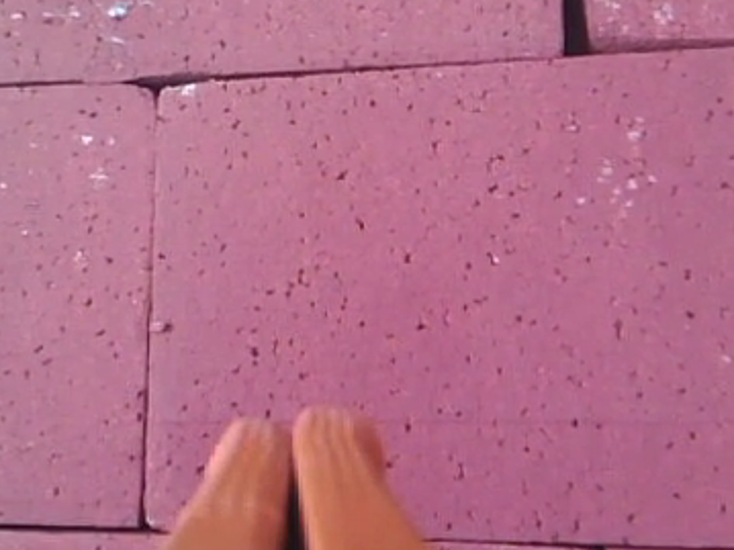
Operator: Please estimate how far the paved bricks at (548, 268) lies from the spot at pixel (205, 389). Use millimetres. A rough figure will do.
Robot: It comes to 93 millimetres.
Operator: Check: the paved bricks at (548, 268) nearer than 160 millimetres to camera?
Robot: no
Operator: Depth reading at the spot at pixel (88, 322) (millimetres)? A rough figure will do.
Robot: The spot at pixel (88, 322) sits about 268 millimetres away.
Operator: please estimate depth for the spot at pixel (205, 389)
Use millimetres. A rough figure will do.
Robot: About 261 millimetres from the camera.
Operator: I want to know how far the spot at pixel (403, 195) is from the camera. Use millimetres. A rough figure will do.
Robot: I'd estimate 261 millimetres.
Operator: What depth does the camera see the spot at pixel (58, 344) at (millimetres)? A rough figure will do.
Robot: 268 millimetres or so.
